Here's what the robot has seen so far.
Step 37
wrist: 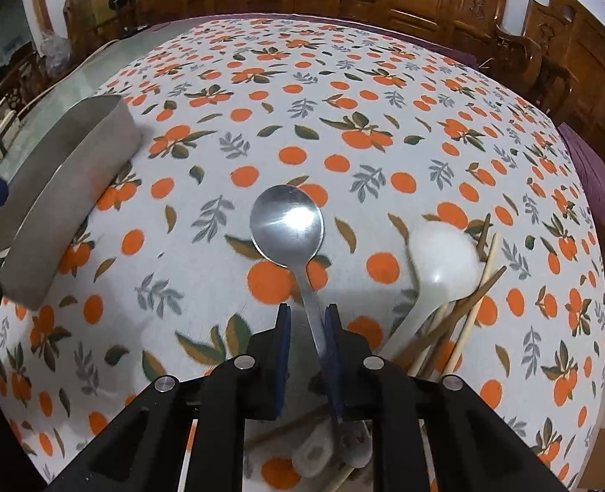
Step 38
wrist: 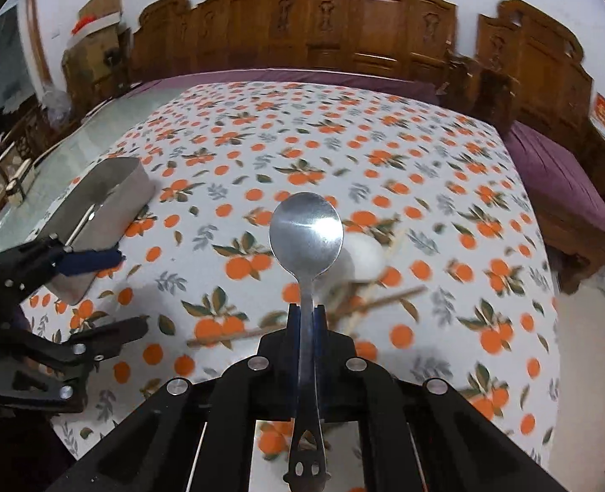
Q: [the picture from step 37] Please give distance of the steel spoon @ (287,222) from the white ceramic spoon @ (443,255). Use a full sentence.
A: The distance separating the steel spoon @ (287,222) and the white ceramic spoon @ (443,255) is roughly 100 millimetres.
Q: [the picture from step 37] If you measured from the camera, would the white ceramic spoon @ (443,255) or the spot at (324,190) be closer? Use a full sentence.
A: When the white ceramic spoon @ (443,255) and the spot at (324,190) are compared by distance to the camera, the closer is the white ceramic spoon @ (443,255).
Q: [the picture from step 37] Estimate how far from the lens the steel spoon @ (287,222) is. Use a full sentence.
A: The scene depth at the steel spoon @ (287,222) is 153 millimetres.
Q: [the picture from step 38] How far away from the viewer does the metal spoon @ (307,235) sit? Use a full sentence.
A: Judging by eye, the metal spoon @ (307,235) is 146 millimetres from the camera.
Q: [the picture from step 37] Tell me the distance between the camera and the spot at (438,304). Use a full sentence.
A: From the lens, the spot at (438,304) is about 135 millimetres away.
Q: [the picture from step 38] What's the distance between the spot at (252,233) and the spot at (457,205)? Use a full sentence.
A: The distance from the spot at (252,233) to the spot at (457,205) is 250 millimetres.
